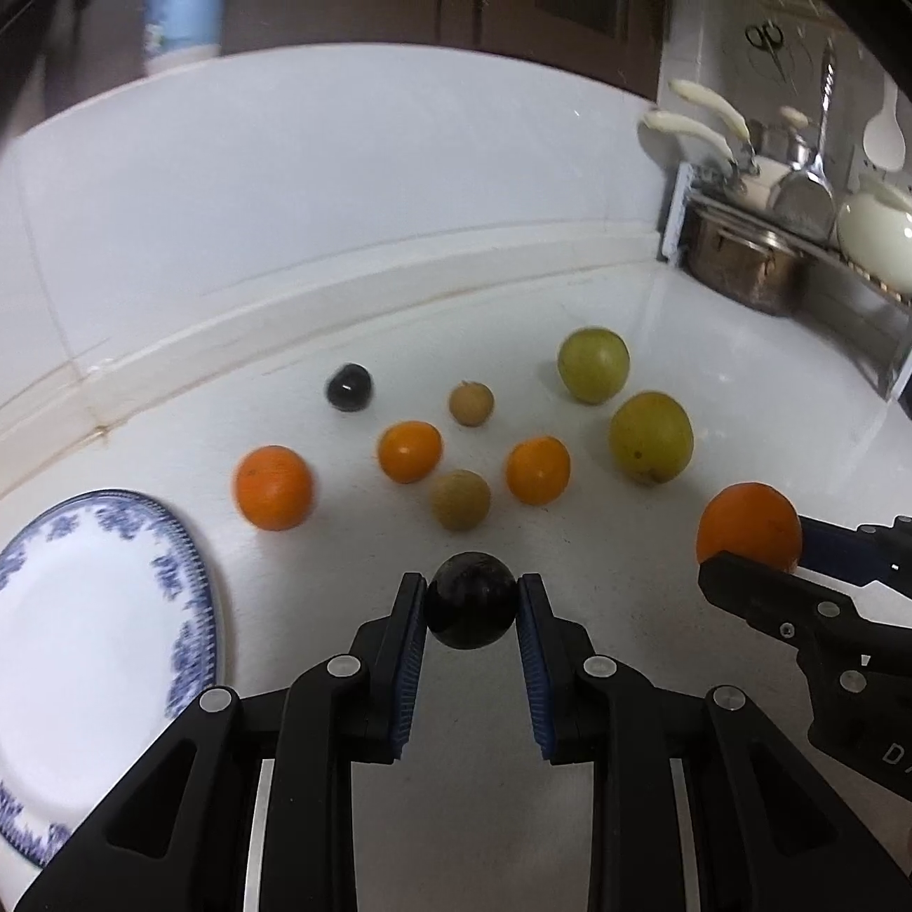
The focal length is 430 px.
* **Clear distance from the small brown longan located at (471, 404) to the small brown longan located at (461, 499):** 55 millimetres
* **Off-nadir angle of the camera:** 46 deg
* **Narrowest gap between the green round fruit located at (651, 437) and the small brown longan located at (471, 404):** 67 millimetres
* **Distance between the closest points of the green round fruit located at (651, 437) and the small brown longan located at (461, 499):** 71 millimetres
